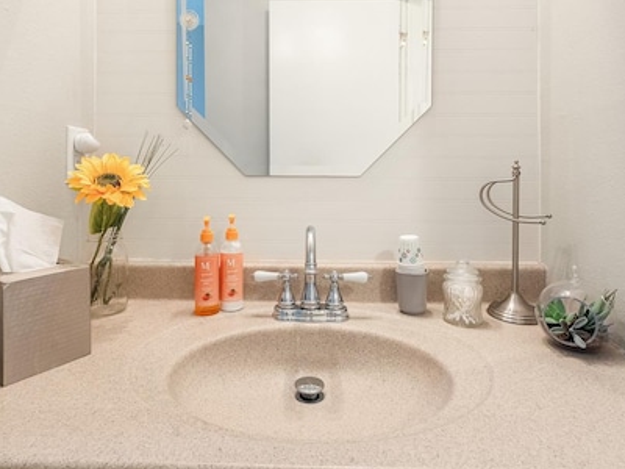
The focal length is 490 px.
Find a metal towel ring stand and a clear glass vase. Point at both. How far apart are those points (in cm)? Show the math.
Metal towel ring stand: pixel (513, 299), depth: about 94.0 cm
Clear glass vase: pixel (108, 274), depth: about 93.9 cm
Gap across the image: about 78.3 cm
Depth gap = 94.0 - 93.9 = 0.1 cm
Straight-line distance = sqrt(gap across the image^2 + depth gap^2) = sqrt(78.3^2 + 0.1^2) = 78.3 cm
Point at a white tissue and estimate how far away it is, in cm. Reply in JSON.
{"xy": [16, 238], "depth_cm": 74.4}
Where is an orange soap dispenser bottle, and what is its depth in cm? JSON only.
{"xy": [207, 274], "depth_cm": 93.8}
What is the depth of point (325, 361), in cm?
88.9
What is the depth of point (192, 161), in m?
1.072
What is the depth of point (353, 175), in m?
1.064
